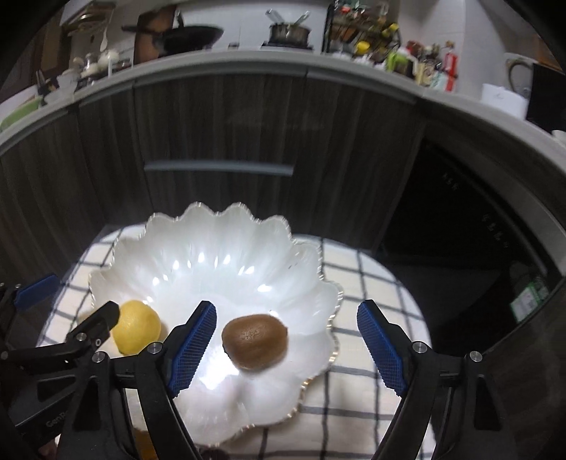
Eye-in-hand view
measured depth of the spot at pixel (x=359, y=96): 51.8 cm
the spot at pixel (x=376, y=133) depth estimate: 59.7 cm
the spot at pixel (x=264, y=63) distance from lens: 46.5 cm
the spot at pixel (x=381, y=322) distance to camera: 8.7 cm
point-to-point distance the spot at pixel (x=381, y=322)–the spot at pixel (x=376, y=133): 69.0 cm
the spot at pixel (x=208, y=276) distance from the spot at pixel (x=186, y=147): 58.5 cm
